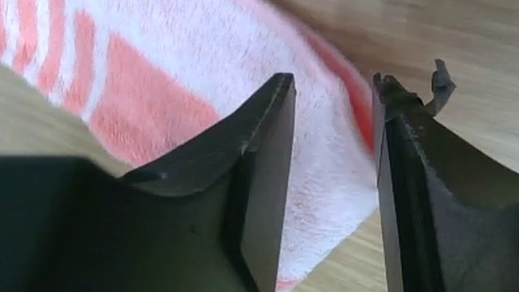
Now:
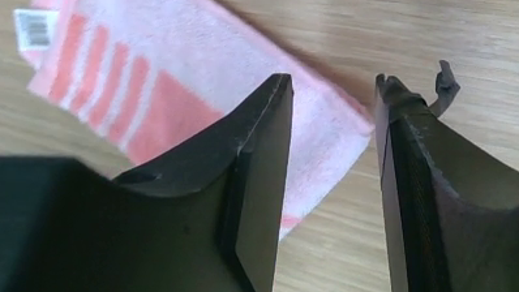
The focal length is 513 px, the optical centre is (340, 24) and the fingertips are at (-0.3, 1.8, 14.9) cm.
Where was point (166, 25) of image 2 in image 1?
out of view
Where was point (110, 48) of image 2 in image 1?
out of view
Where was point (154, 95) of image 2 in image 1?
[110, 62]
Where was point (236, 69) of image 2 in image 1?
[216, 41]
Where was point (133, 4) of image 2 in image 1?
out of view
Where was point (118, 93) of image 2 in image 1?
[65, 54]
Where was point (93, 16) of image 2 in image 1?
out of view
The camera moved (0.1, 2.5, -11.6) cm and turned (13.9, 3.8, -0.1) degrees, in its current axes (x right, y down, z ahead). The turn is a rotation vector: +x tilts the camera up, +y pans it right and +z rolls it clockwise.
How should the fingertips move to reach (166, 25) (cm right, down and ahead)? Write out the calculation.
In image 1: out of view, so can't triangulate
Estimated depth: about 30.8 cm
Right of the camera: about -10.6 cm
Down from the camera: about 0.1 cm
From the fingertips = (right, down, depth) - fingertips = (-10.6, 0.1, 30.8) - (-0.3, 1.8, 14.9) = (-10.3, -1.7, 15.9) cm
Between the fingers? no
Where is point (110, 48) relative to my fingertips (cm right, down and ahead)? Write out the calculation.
In image 1: out of view, so can't triangulate
Estimated depth: about 32.6 cm
Right of the camera: about -14.8 cm
Down from the camera: about 1.6 cm
From the fingertips = (right, down, depth) - fingertips = (-14.8, 1.6, 32.6) - (-0.3, 1.8, 14.9) = (-14.5, -0.2, 17.7) cm
Between the fingers? no
